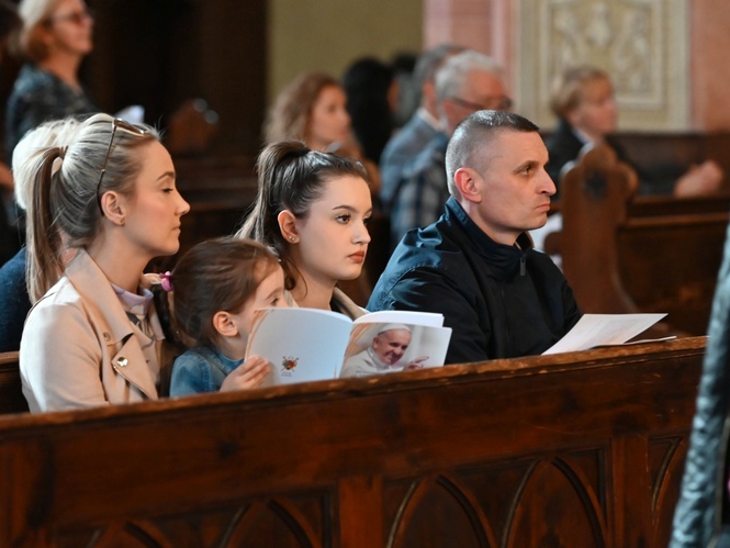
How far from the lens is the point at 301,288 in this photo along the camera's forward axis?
6.16 meters

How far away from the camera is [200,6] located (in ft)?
61.1

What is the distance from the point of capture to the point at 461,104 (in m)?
10.7

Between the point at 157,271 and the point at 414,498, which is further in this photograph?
the point at 157,271

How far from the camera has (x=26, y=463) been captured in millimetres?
4092

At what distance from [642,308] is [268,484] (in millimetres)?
6555

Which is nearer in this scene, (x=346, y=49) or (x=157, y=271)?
(x=157, y=271)

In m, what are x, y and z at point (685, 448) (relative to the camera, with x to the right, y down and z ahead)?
(0.68, 0.37, 5.49)

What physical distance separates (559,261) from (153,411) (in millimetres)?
6723

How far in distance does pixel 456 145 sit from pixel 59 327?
5.97 feet

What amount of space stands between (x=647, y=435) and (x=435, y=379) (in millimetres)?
730

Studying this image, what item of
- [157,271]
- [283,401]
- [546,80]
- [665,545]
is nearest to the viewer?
[283,401]

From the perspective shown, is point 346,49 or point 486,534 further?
point 346,49

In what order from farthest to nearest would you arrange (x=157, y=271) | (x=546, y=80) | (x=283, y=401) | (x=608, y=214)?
(x=546, y=80) > (x=608, y=214) > (x=157, y=271) > (x=283, y=401)

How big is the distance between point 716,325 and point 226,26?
15.2 m

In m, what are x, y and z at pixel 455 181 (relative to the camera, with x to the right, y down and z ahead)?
(0.23, -0.24, 6.65)

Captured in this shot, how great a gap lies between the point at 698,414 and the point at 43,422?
41.7 inches

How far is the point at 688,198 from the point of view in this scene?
39.7 feet

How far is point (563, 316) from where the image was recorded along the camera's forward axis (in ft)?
22.0

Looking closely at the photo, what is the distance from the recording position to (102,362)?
537cm

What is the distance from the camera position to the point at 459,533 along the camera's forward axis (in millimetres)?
4915

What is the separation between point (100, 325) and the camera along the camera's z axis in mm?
5404

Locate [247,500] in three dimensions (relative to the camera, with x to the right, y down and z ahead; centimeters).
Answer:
(-21, 39, 449)
